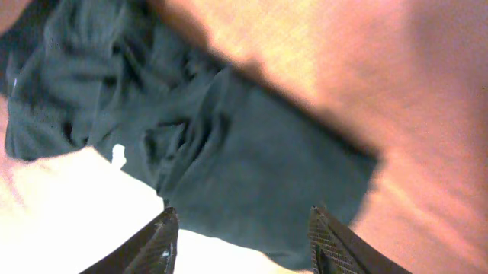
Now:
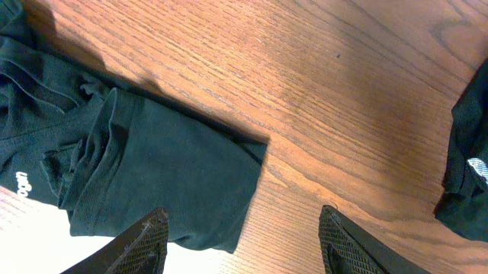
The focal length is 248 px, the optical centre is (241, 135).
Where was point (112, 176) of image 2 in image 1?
[210, 169]
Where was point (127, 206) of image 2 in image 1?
[222, 205]
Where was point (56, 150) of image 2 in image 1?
[154, 129]
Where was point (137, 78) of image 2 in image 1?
[242, 60]
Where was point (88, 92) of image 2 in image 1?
[192, 71]
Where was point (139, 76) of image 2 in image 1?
[245, 59]
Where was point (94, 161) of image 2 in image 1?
[194, 151]
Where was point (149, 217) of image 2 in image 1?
on the gripper
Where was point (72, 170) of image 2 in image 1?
[171, 156]
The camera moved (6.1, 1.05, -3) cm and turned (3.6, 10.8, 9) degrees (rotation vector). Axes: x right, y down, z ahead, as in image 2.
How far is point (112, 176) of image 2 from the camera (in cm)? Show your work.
In image 1: (210, 169)
Lens distortion: small
Corrected for the turn = (210, 169) rotated by (-3.6, -10.8, -9) degrees = (168, 195)
Shift in x = 168 - 112 = 56 px
Pixels from centre = 168 - 241 = -73 px
Depth = (focal length * move right - pixels from centre * move ahead) / shift = (248 * 6.1 - (-73) * (-3)) / 56 = (1512.8 - 219) / 56 = 1293.8 / 56 = 23.1 cm
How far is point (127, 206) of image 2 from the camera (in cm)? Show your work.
In image 1: (222, 205)
Lens distortion: small
Corrected for the turn = (222, 205) rotated by (-3.6, -10.8, -9) degrees = (186, 230)
Shift in x = 186 - 127 = 59 px
Pixels from centre = 186 - 241 = -55 px
Depth = (focal length * move right - pixels from centre * move ahead) / shift = (248 * 6.1 - (-55) * (-3)) / 59 = (1512.8 - 165) / 59 = 1347.8 / 59 = 22.8 cm
